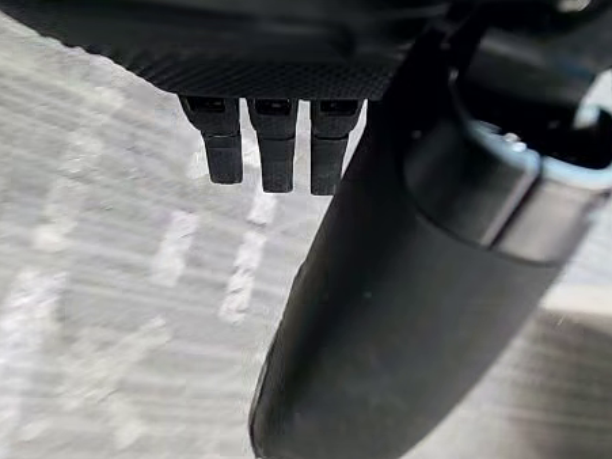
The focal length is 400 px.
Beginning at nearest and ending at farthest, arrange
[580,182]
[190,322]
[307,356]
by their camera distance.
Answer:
[580,182] < [307,356] < [190,322]

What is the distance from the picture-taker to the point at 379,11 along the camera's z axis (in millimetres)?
45

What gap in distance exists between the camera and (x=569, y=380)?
3.553 feet

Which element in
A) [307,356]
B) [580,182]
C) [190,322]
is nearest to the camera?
[580,182]

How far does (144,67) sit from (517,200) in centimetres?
6.4

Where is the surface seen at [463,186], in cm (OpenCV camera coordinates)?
(1.7, -0.5, 4.4)

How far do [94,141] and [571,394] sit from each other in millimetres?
1254

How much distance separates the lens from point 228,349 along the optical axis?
0.636 meters

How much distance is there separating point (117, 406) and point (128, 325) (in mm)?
110

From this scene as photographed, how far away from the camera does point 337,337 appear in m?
0.060

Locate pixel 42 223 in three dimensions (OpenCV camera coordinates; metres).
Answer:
(-0.335, -0.008, 0.515)

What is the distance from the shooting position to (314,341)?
63 millimetres

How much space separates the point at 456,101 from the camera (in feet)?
0.146

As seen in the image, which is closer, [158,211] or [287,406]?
[287,406]

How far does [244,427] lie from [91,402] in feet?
0.755

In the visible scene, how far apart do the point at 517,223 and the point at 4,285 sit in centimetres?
60.4

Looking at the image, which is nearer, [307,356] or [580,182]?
[580,182]

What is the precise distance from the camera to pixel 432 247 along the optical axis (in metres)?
0.048

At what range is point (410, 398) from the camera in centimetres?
6.2

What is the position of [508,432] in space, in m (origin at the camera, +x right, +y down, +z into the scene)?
(0.470, 0.469, 0.960)

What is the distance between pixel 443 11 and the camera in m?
0.045

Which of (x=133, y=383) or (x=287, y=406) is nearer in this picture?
(x=287, y=406)

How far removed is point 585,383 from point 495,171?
137.3 cm
